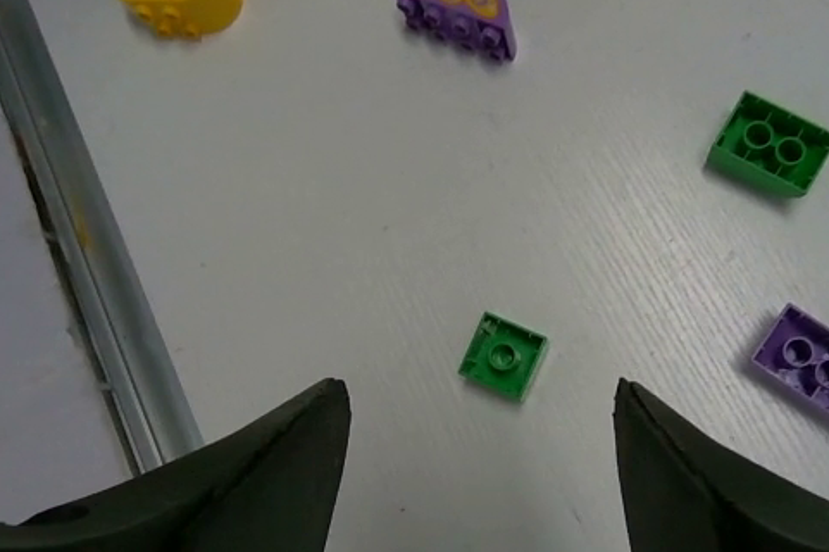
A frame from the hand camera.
If an outpainting tool extended the scene outward past the purple brick near [821, 364], away from the small green lego near [502, 359], which border would grow, left or right?
right

When the purple brick near [821, 364] is pulled away from the small green lego near [502, 359], which side of the purple brick near [821, 364] goes last, left or right?
left

